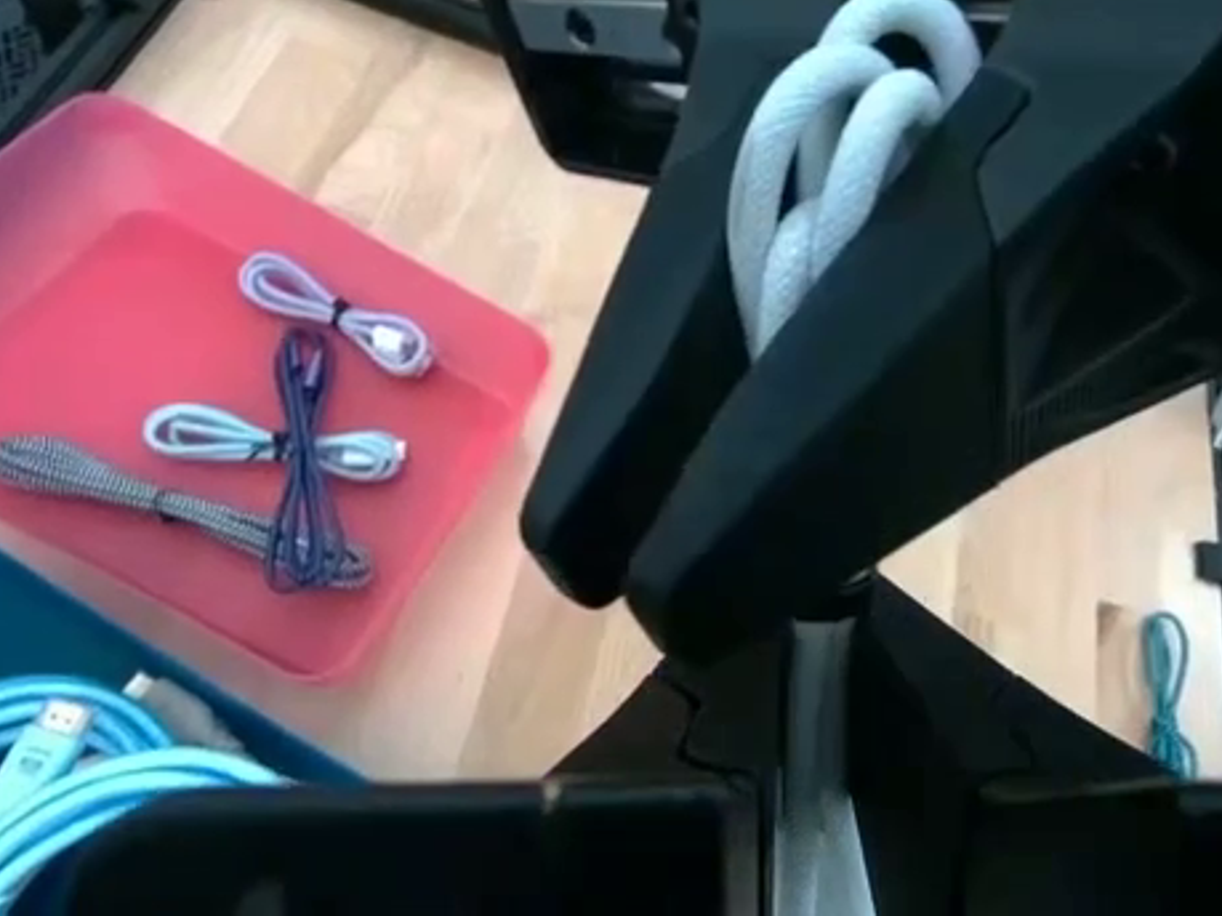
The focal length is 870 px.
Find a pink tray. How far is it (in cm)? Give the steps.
Location: (57, 315)
Edges: (72, 553), (275, 184)
Size in pixels = sqrt((275 - 72)^2 + (553 - 184)^2) = 421 px
Actual size: about 20.0 cm
Depth = focal length * actual size / size in pixels = 870 * 20.0 / 421 = 41.3 cm
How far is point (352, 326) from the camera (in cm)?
44.0
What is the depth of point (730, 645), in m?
0.071
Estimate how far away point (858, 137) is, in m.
0.074
